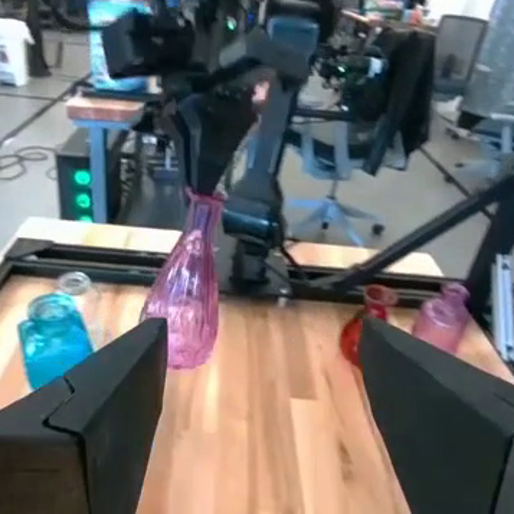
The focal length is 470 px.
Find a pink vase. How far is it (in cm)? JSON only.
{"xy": [441, 326], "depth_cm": 57.8}
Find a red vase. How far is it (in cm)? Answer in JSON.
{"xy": [379, 297], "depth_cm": 59.6}
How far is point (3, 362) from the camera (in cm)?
56.5
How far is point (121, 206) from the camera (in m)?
2.285
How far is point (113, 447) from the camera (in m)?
0.069
